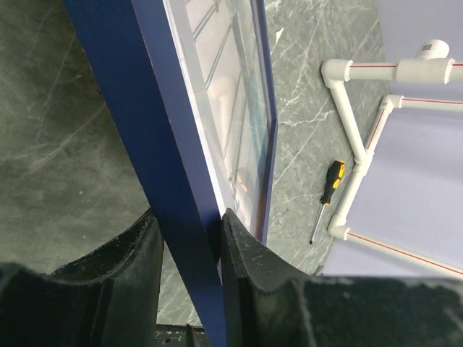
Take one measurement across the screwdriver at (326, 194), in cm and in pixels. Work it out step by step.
Actual size ≈ 18.7 cm
Edge pixels: (310, 237), (340, 160)
Size in pixels = √((340 - 310)² + (237 - 160)²) = 83 px
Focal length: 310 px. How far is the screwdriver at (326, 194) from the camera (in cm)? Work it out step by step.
Distance from the camera = focal length × actual size / size in pixels = 310 × 18.7 / 83 = 69.8 cm
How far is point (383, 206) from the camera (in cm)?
86.9
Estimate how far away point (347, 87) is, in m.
0.646
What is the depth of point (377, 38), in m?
0.699
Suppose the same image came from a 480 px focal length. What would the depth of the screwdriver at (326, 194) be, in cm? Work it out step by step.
Distance from the camera = focal length × actual size / size in pixels = 480 × 18.7 / 83 = 108.1 cm
